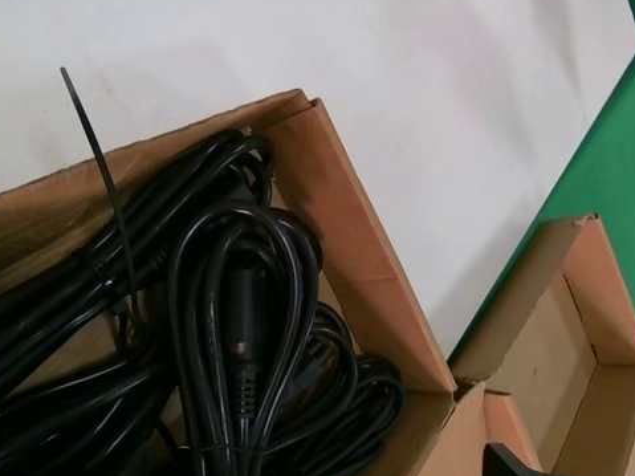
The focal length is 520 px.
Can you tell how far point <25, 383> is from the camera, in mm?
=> Around 190 millimeters.
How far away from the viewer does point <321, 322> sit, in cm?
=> Around 28.0 centimeters.
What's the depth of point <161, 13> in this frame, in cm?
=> Around 25.6 centimeters.
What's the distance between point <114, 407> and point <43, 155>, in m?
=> Around 0.108 meters.
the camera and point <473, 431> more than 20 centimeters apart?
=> Yes.
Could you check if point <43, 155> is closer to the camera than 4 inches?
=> No.
